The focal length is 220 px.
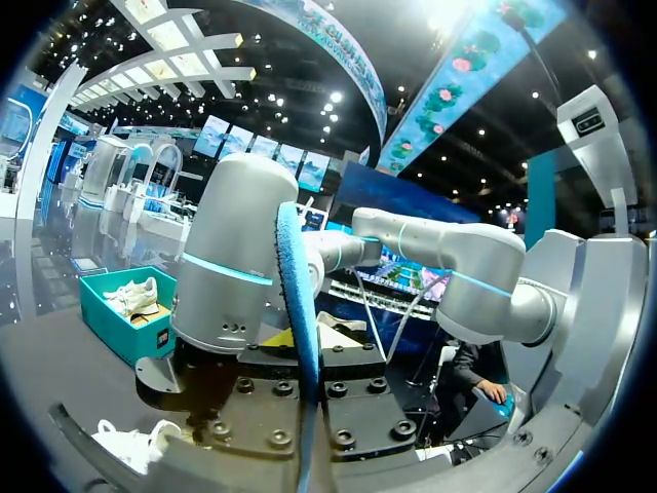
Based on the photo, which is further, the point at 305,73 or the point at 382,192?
the point at 305,73

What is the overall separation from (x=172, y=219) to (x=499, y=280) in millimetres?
6074

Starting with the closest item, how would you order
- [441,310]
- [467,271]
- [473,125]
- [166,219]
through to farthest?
[467,271], [441,310], [473,125], [166,219]

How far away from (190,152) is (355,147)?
5.21 metres

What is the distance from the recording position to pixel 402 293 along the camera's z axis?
2402mm

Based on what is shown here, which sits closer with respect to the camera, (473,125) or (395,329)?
(395,329)

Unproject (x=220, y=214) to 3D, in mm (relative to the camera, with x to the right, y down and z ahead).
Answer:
(-84, -26, 166)

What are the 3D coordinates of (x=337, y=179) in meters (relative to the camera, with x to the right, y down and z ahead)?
(0.471, -1.962, 6.186)

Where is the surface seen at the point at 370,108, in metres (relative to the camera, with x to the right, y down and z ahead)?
(1.120, -3.152, 4.179)

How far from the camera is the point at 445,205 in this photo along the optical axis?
227.0cm

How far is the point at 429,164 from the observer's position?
516.2cm

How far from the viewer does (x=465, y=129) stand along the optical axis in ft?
11.30

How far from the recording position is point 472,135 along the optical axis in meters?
3.46

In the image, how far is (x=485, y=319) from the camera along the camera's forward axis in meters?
0.23

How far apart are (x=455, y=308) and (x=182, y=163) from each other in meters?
7.09

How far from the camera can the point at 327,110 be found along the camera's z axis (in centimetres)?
474.5

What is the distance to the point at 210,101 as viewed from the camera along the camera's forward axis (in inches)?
198.14

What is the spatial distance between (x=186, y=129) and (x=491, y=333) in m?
8.14

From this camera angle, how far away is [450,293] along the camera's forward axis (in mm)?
292

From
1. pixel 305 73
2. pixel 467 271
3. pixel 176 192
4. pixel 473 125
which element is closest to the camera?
pixel 467 271

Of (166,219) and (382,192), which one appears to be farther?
(166,219)

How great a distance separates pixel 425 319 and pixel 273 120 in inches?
253.10

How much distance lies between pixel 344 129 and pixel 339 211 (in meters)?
3.84
